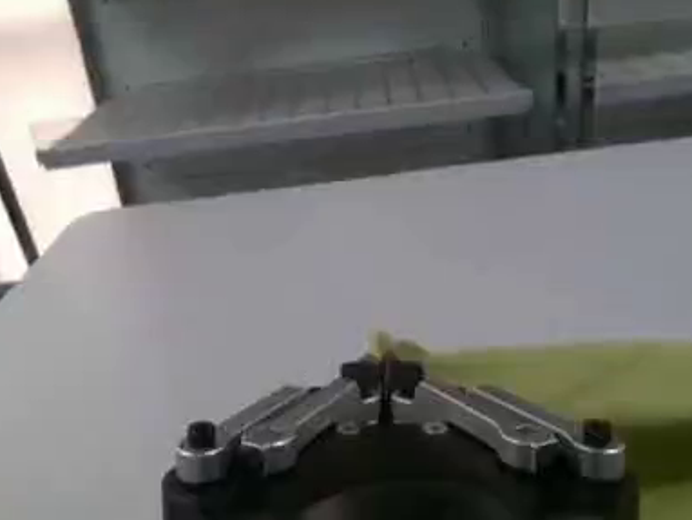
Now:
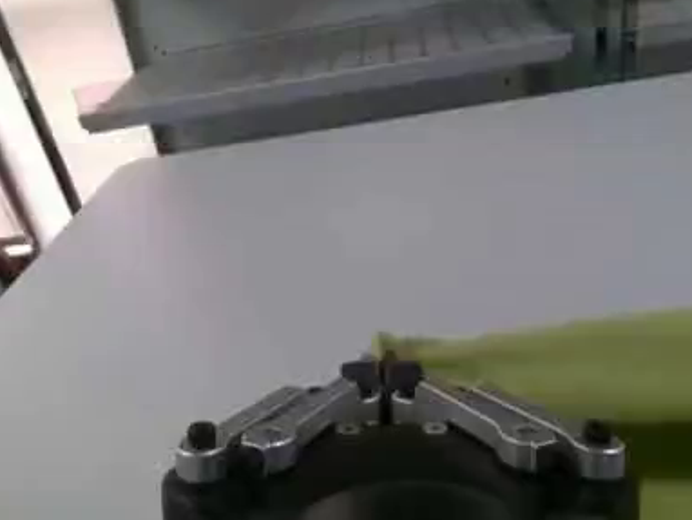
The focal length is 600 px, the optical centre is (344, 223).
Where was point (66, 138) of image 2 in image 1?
[20, 172]
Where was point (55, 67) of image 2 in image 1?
[11, 100]
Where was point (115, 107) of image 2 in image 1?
[74, 144]
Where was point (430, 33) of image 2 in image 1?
[396, 81]
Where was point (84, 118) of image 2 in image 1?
[41, 154]
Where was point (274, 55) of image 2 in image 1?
[240, 95]
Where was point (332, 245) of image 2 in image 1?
[296, 319]
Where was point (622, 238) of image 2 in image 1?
[588, 322]
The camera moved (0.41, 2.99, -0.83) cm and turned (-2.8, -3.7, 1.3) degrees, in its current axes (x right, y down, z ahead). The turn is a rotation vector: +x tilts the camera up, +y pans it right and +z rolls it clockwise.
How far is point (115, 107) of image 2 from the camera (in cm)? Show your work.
In image 1: (74, 144)
Lens distortion: small
Without the rotation = (74, 144) rotated by (2.8, 3.7, -1.3) degrees = (116, 122)
Shift in y = 122 − 107 = 15 px
Pixels from centre = 122 − 223 = -101 px
Depth = (focal length × move down − pixels from centre × move ahead) ÷ shift = (600 × 2.99 − (-101) × (-0.83)) ÷ 15 = (1794 − 83.83) ÷ 15 = 1710.17 ÷ 15 = 114.0 cm
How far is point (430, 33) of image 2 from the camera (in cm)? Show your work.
In image 1: (396, 81)
Lens distortion: small
Without the rotation = (396, 81) rotated by (2.8, 3.7, -1.3) degrees = (433, 47)
Shift in y = 47 − 33 = 14 px
Pixels from centre = 47 − 223 = -176 px
Depth = (focal length × move down − pixels from centre × move ahead) ÷ shift = (600 × 2.99 − (-176) × (-0.83)) ÷ 14 = (1794 − 146.08) ÷ 14 = 1647.92 ÷ 14 = 117.7 cm
